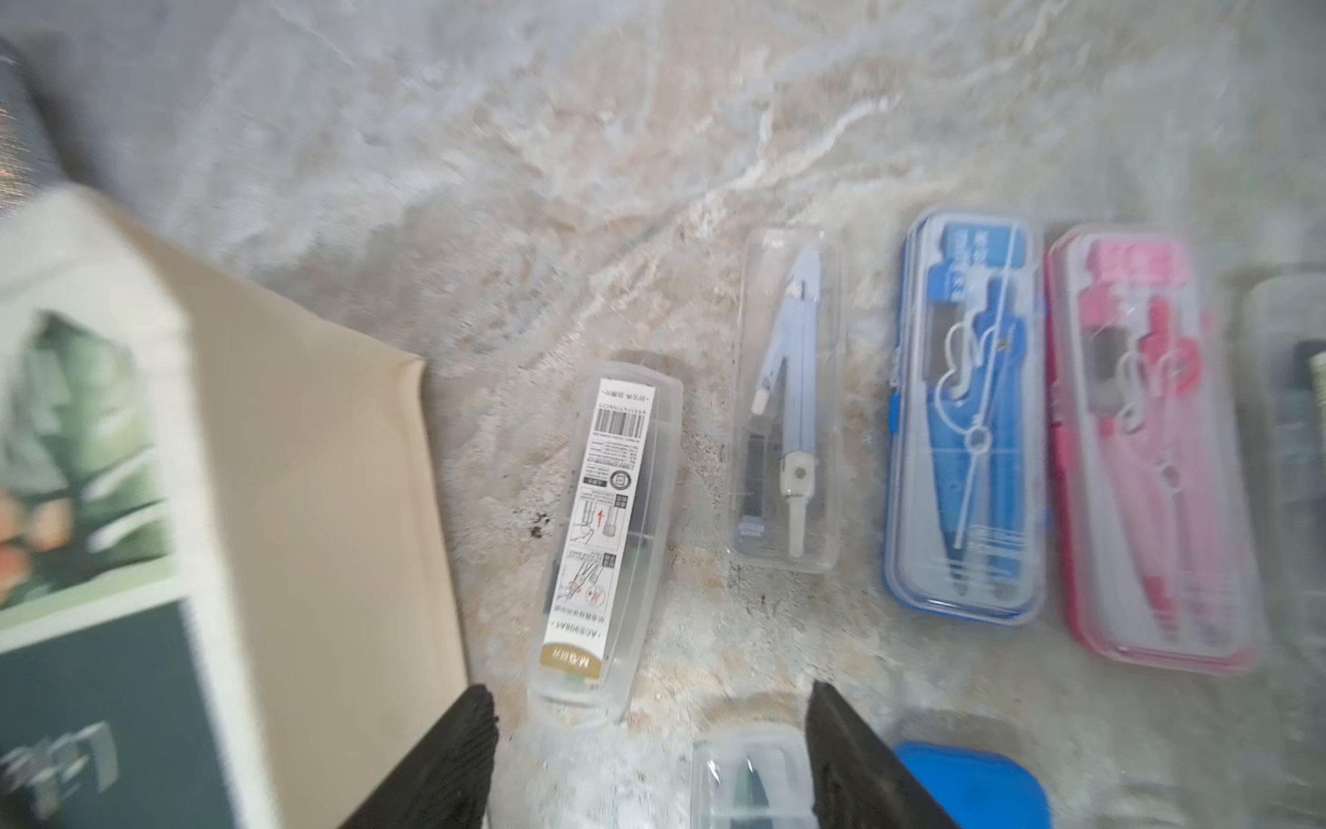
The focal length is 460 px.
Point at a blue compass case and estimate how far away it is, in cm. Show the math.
Position in the image: (965, 423)
Endpoints: (963, 617), (978, 213)
Apparent size = √((978 − 963)² + (617 − 213)²) = 404 px
Real size ≈ 15.5 cm
Depth = focal length × real size / apparent size = 460 × 15.5 / 404 = 17.6 cm
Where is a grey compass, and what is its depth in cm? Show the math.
Position in the image: (793, 402)
Endpoints: (783, 569), (790, 227)
Apparent size = √((790 − 783)² + (569 − 227)²) = 342 px
Real size ≈ 14.8 cm
Depth = focal length × real size / apparent size = 460 × 14.8 / 342 = 19.9 cm
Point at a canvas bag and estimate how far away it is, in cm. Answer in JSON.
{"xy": [237, 467], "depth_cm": 12.6}
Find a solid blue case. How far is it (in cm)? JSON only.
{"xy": [969, 782], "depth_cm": 15.9}
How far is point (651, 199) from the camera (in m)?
0.239
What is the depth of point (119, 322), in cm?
11.7
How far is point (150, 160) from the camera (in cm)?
29.7
